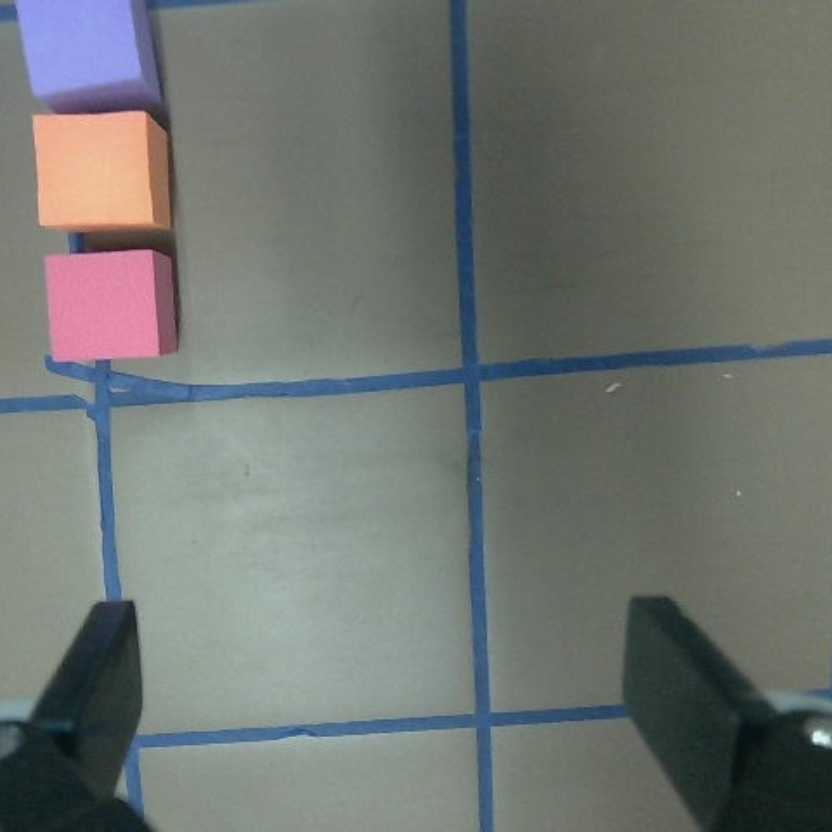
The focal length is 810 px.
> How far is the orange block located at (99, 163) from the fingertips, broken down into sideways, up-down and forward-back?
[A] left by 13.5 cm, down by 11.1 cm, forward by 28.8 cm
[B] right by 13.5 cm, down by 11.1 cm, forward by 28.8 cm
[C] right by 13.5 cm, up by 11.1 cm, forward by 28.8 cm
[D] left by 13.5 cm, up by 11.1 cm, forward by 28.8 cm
[D] left by 13.5 cm, up by 11.1 cm, forward by 28.8 cm
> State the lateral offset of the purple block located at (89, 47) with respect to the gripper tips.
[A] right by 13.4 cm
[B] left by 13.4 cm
[B] left by 13.4 cm
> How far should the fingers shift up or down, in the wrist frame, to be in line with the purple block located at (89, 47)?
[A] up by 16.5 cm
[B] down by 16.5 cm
[A] up by 16.5 cm
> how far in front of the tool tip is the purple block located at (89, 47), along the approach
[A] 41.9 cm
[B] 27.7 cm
[B] 27.7 cm
